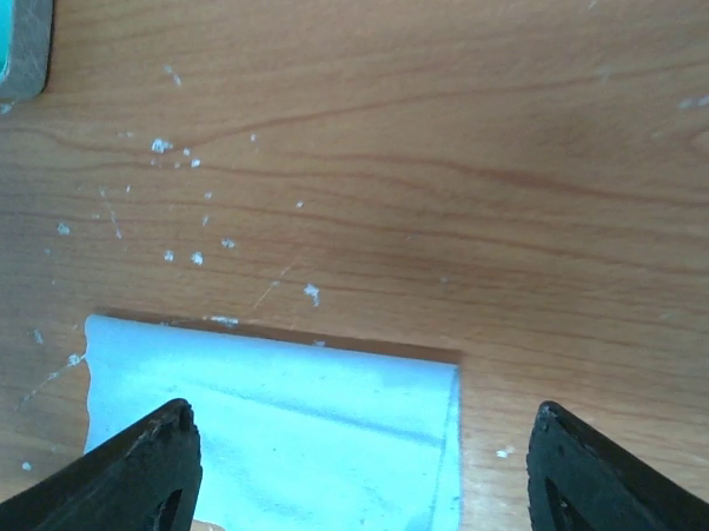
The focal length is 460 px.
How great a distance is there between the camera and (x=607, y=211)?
0.123 meters

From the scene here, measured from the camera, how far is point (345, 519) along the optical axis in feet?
0.486

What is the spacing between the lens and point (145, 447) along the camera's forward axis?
7.3cm

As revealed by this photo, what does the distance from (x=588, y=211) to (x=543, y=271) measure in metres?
0.020

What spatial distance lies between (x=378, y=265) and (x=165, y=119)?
0.095 meters

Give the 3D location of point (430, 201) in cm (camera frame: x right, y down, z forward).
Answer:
(2.3, -1.9, 13.8)

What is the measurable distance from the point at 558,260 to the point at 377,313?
5.5cm

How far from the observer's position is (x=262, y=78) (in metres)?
0.153

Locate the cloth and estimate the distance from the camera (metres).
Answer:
(285, 452), 0.154 metres

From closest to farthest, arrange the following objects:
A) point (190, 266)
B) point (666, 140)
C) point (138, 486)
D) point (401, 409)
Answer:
point (138, 486)
point (666, 140)
point (401, 409)
point (190, 266)

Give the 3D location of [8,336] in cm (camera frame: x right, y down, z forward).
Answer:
(-14.6, 3.0, 19.3)

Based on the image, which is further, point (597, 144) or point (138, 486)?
point (597, 144)

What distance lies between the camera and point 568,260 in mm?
126

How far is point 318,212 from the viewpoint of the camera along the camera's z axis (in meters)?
0.149

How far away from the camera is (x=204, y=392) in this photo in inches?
6.42

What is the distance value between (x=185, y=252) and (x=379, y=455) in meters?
0.096

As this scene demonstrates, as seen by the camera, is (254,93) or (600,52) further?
(254,93)

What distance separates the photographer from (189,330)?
6.48 inches
